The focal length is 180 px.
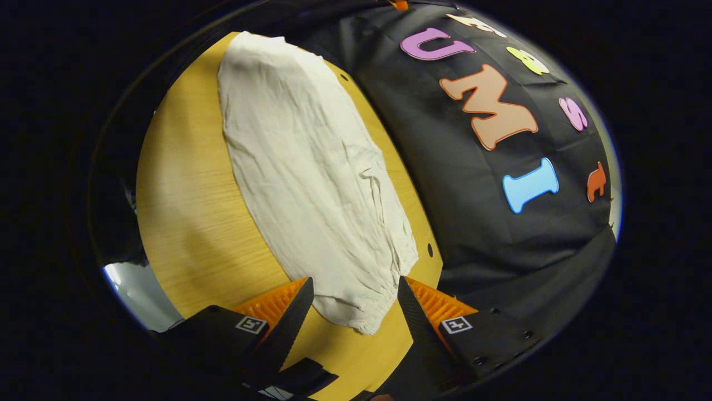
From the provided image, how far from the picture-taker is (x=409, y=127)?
65.9 centimetres

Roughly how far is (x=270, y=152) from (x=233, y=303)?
0.614ft

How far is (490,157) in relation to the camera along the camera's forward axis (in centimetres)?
52.3

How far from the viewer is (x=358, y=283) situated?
0.727 ft

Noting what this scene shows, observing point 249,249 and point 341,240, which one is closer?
point 249,249

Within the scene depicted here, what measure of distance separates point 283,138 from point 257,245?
15.8 centimetres

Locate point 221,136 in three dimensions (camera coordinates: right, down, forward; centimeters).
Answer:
(-15.3, -8.8, 14.3)

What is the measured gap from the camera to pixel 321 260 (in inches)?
7.75

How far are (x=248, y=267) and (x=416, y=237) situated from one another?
48.1 centimetres

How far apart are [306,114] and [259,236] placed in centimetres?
21.7

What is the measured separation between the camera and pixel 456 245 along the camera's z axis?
678mm

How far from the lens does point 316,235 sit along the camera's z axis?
0.673 ft

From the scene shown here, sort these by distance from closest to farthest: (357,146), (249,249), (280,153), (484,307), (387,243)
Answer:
1. (249,249)
2. (280,153)
3. (387,243)
4. (357,146)
5. (484,307)

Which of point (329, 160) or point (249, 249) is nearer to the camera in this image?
point (249, 249)

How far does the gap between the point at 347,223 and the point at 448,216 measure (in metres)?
0.572

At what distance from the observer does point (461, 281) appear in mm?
682

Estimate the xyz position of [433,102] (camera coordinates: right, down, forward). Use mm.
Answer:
(310, -474, 566)

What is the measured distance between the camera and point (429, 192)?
0.695m

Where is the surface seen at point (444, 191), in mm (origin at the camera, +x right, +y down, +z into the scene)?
(348, -61, 652)

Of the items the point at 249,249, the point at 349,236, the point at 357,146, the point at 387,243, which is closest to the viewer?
the point at 249,249

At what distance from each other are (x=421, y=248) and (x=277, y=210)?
1.566 ft

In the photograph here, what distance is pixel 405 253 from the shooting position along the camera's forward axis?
376 mm

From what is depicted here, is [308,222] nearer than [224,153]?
No
